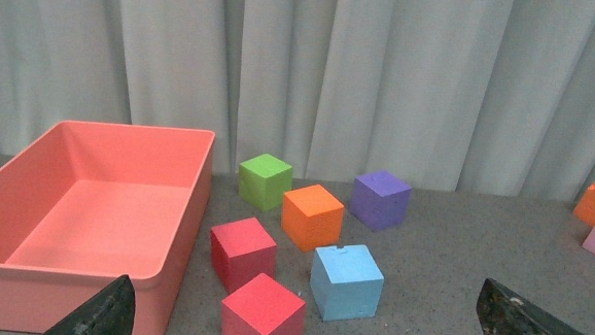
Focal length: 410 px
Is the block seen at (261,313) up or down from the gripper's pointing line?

Down.

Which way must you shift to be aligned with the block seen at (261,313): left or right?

Left.

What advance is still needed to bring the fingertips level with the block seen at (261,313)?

212 millimeters.

